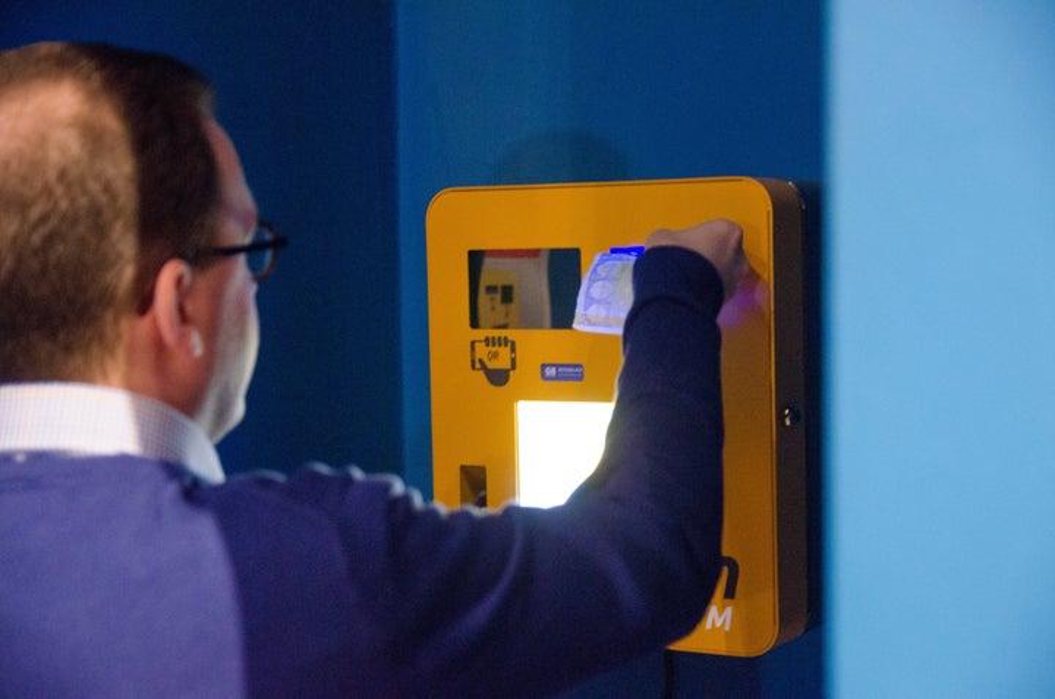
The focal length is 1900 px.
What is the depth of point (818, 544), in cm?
172.7
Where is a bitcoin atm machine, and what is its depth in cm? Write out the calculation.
Location: (572, 375)
Endpoints: (440, 195), (805, 547)
Size in pixels = sqrt((805 - 440)^2 + (547 - 195)^2) = 507 px
Actual size: about 45.0 cm
Distance = focal length * actual size / size in pixels = 1900 * 45.0 / 507 = 168.6 cm
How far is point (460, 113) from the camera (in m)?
1.901
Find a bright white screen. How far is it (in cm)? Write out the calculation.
Location: (557, 447)
Endpoints: (526, 506), (580, 402)
Size in pixels = sqrt((580 - 526)^2 + (506 - 402)^2) = 117 px
Actual size: about 10.5 cm
Distance = focal length * actual size / size in pixels = 1900 * 10.5 / 117 = 170.5 cm
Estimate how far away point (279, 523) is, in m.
1.180
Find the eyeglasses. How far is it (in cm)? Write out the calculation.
Location: (257, 251)
Endpoints: (204, 252), (287, 243)
Size in pixels = sqrt((287 - 204)^2 + (252 - 243)^2) = 83 px
Actual size: about 5.9 cm
Distance = focal length * actual size / size in pixels = 1900 * 5.9 / 83 = 135.1 cm
